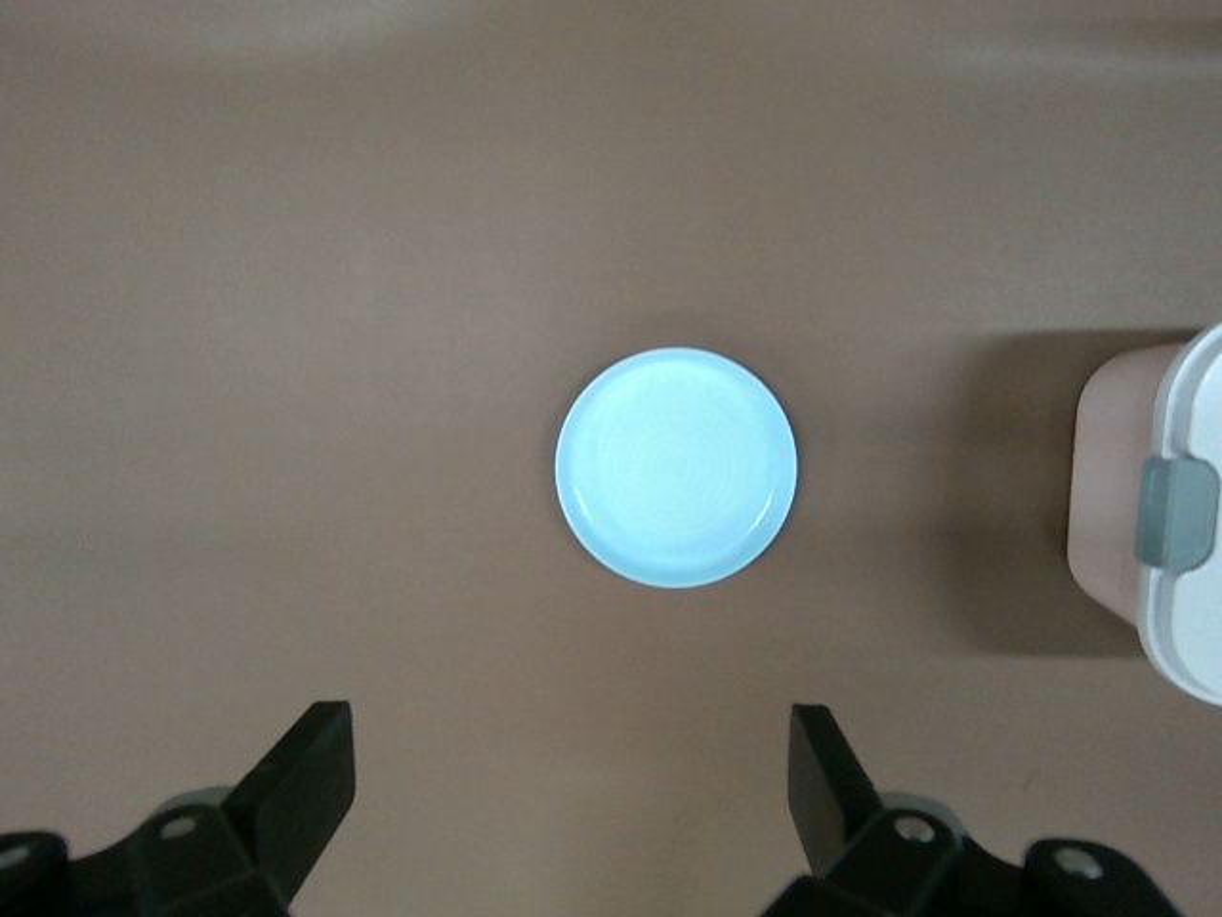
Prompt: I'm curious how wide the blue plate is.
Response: 18.7 cm.

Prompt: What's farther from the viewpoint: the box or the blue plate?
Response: The blue plate.

